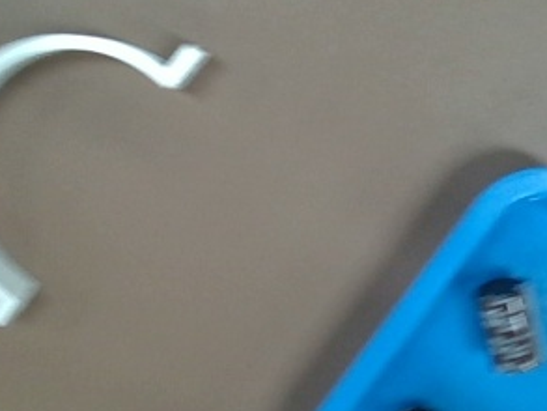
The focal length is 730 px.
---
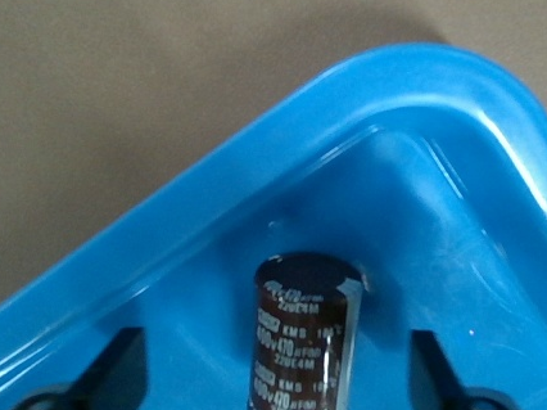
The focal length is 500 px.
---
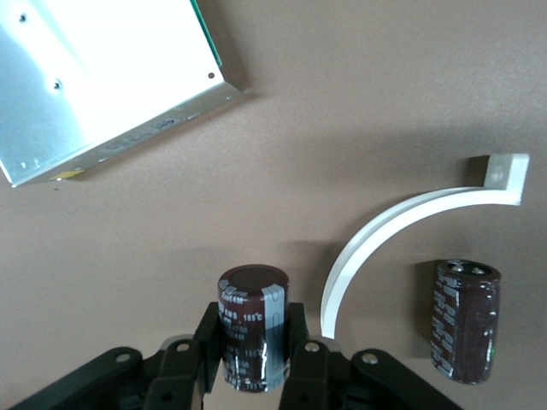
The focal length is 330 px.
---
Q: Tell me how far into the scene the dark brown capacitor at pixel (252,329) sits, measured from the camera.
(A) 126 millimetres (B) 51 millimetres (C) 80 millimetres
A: (A)
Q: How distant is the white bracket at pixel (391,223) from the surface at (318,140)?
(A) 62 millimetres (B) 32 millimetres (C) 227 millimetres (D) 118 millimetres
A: (A)
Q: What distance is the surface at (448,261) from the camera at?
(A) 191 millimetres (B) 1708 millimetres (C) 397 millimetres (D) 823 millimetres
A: (A)
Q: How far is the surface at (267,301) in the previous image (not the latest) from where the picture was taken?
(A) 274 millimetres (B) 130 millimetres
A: (B)
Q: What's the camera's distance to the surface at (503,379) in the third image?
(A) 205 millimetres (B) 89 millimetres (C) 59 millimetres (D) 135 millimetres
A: (A)
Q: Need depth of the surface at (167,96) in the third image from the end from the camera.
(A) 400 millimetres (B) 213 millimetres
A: (A)
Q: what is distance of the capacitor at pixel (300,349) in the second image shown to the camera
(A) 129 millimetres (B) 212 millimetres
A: (A)
